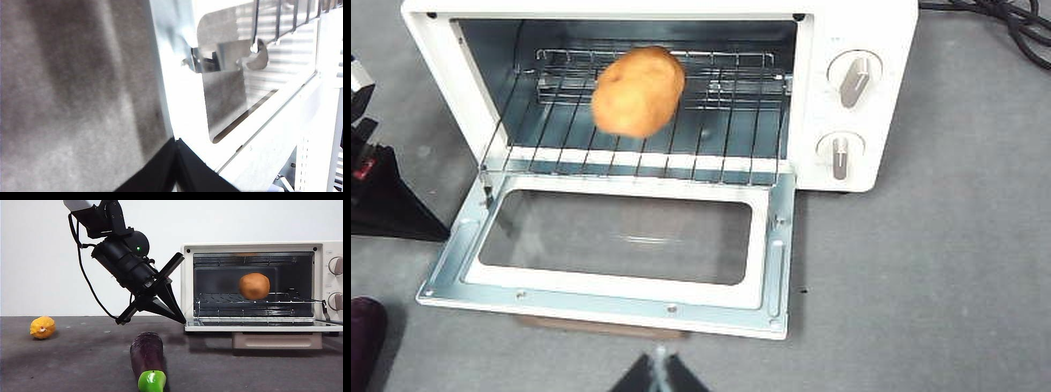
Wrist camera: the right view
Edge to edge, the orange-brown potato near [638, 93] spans 69 mm.
